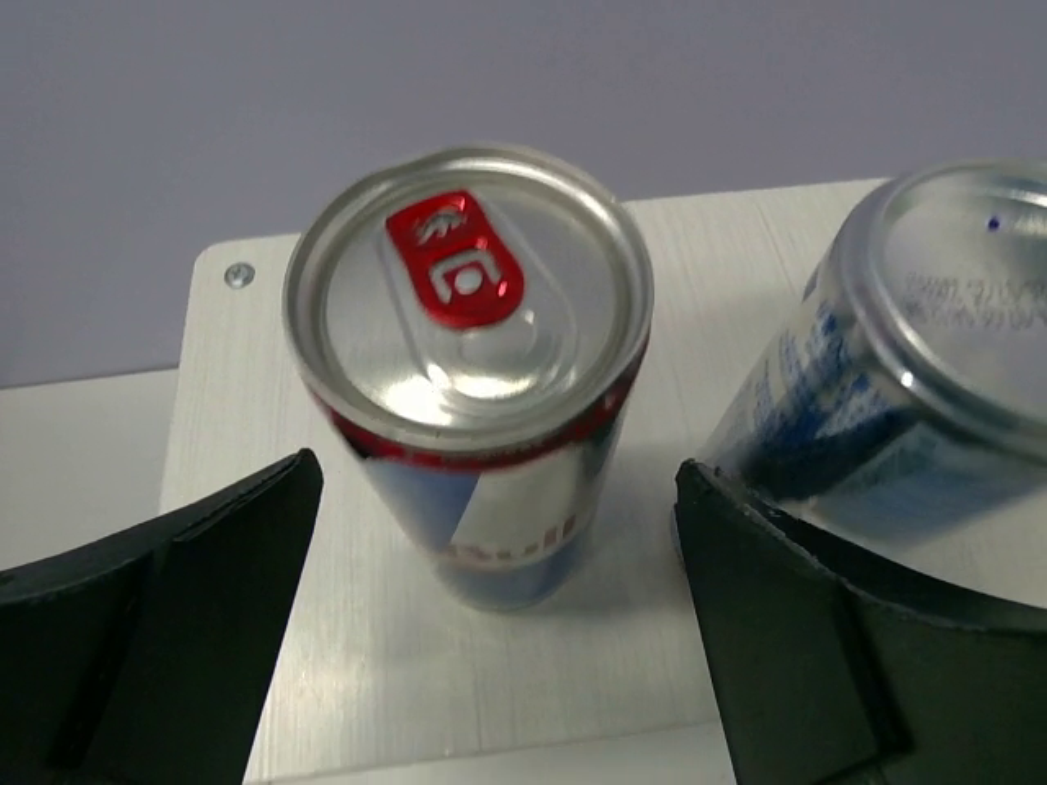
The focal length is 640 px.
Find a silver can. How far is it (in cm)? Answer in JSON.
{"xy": [892, 408], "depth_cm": 9.0}
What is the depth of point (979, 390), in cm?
8.1
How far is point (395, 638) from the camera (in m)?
0.19
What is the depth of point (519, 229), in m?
0.09
